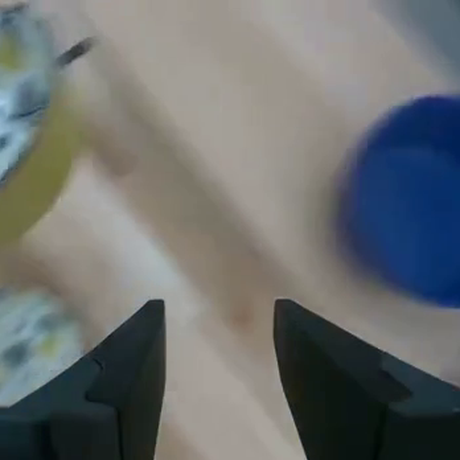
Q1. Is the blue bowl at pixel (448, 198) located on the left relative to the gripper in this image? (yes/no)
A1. no

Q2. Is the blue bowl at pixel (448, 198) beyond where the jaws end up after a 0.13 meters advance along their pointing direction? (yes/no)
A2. yes

